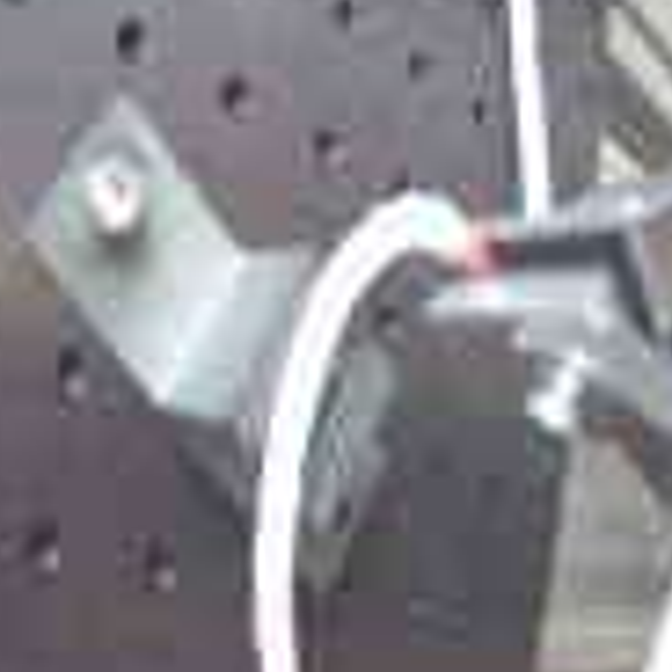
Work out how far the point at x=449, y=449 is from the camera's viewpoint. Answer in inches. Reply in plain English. The distance between the lens and the point at x=449, y=449 is 7.8 inches.
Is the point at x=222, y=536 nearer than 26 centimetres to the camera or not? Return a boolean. true
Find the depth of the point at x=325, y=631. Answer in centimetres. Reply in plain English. The distance from the camera to the point at x=325, y=631 is 17.3 centimetres.
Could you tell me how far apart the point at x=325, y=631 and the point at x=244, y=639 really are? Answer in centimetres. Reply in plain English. Straight-line distance, the point at x=325, y=631 to the point at x=244, y=639: 2.2 centimetres.
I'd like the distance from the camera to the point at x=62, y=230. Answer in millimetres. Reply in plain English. The camera is separated from the point at x=62, y=230 by 129 millimetres.
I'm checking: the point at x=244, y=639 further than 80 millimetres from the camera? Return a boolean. true
